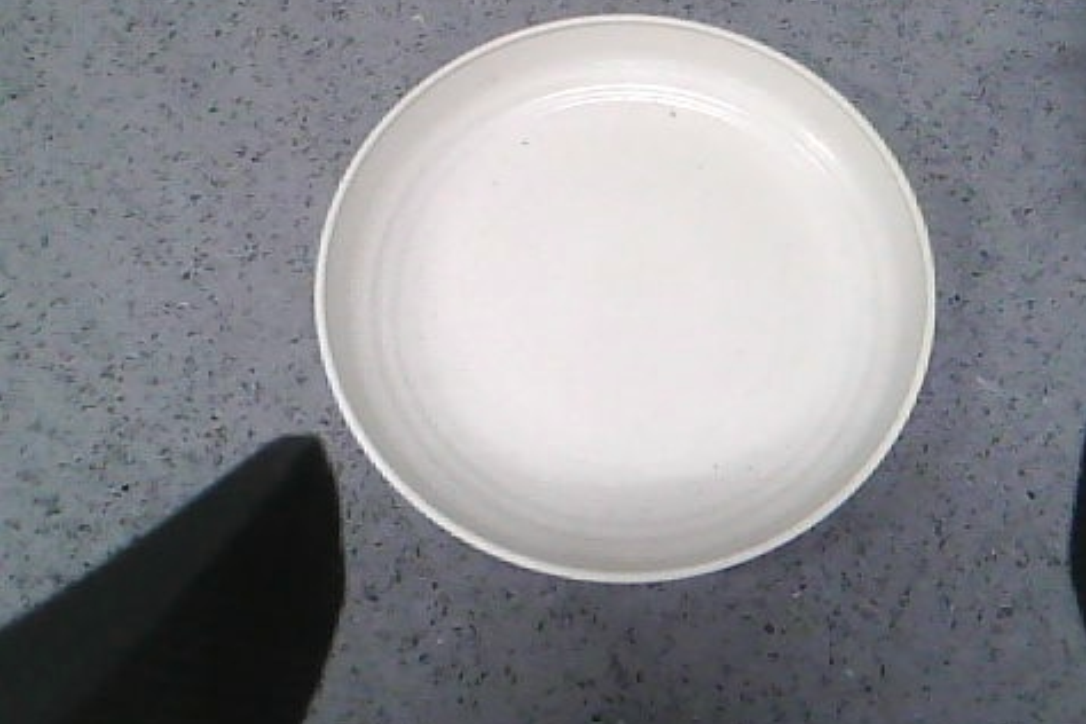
[request] Please check if the white plate's width goes beyond 50 cm. Format: JSON
[reply] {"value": false}
[request] Looking at this photo, what's the depth of the white plate? In cm, please. Format: JSON
[reply] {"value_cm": 37.3}
